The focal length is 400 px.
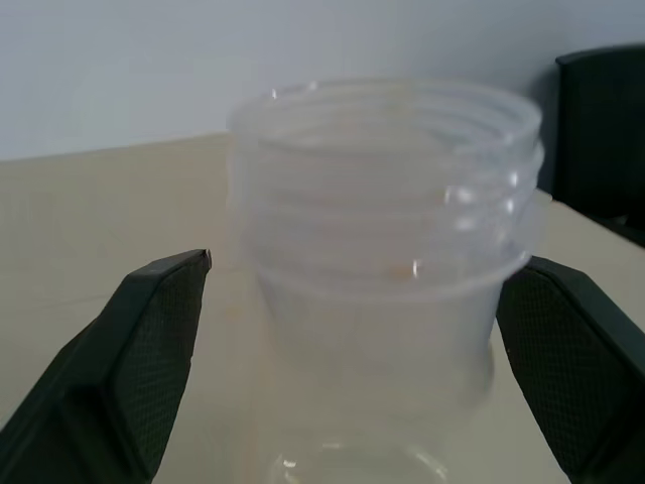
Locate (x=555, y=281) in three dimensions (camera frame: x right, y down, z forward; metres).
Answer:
(0.041, 0.007, 0.068)

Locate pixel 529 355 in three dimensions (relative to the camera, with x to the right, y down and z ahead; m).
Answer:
(0.037, 0.020, 0.069)

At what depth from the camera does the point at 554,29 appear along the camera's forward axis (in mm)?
773

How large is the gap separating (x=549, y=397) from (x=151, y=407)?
0.066 meters

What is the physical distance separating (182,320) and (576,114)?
3.057ft

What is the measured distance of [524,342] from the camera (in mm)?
71

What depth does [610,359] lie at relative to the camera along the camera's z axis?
0.064 m

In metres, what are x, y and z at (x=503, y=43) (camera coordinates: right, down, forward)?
(0.361, -0.381, 0.764)

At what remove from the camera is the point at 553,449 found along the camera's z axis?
0.069m

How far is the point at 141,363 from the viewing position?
62 millimetres

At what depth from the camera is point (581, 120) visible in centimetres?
78.6

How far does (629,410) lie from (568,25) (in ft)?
3.136

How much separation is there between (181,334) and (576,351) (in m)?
0.073

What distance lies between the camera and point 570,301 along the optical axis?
0.249ft

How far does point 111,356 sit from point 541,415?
0.230 ft

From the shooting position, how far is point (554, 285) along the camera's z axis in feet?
0.222

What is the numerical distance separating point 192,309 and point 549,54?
36.85 inches

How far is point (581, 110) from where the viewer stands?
30.92 inches
